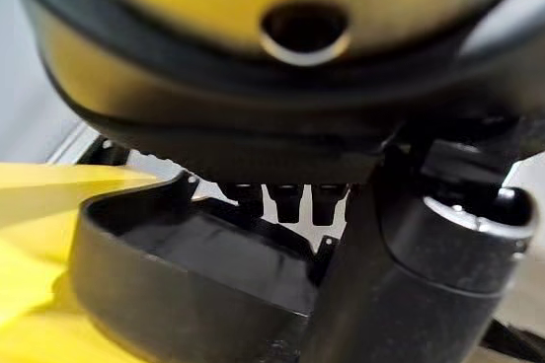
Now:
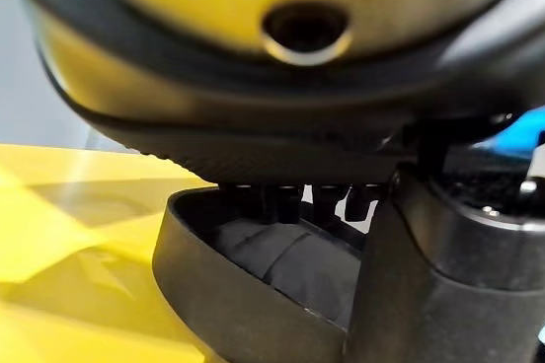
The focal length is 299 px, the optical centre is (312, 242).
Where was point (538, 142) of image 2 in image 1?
on the gripper
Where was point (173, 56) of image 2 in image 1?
on the gripper
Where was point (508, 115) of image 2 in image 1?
on the gripper
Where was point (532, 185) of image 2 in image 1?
on the gripper
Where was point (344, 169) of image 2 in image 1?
on the gripper
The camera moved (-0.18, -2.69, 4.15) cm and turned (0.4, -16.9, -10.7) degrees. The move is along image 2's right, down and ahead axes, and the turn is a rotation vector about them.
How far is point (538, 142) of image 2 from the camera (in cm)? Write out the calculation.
Match in image 1: it moves with the camera, so can't triangulate
Depth by eye ≈ 5.6 cm
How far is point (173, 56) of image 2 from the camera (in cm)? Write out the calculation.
Match in image 1: it moves with the camera, so can't triangulate
Depth by eye ≈ 4.3 cm
